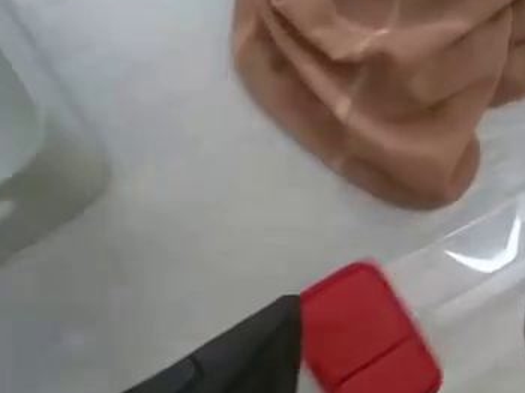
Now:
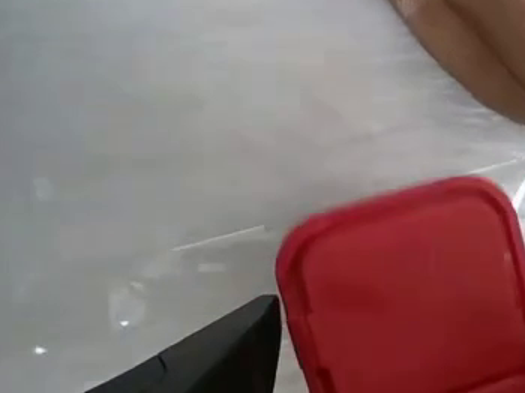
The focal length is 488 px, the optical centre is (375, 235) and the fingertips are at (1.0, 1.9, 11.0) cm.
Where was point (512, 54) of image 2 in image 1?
[397, 179]
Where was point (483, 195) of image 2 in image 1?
[368, 268]
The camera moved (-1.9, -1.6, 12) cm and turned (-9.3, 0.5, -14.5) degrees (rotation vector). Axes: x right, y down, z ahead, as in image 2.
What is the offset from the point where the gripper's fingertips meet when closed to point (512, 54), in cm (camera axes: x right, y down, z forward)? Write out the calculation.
Match in image 1: (397, 179)
Lens distortion: small
Corrected for the turn = (397, 179) rotated by (9.3, -0.5, 14.5) degrees = (417, 105)
Parallax in x = 417 - 512 = -95 px
Pixels from centre = 417 - 375 = 42 px
Depth = (focal length * move right - pixels from centre * move ahead) / parallax = (488 * (-1.9) - 42 * 12) / (-95) = (-927.2 - 504) / (-95) = -1431.2 / (-95) = 15.1 cm
Right of the camera = (x - centre x) * depth / focal length = (512 - 375) * 15.1 / 488 = 4.2 cm
Down from the camera = (y - centre y) * depth / focal length = (54 - 235) * 15.1 / 488 = -5.6 cm
From the fingertips = (right, down, depth) - fingertips = (4.2, -5.6, 15.1) - (1.0, 1.9, 11.0) = (3.2, -7.5, 4.1) cm
Between the fingers? no
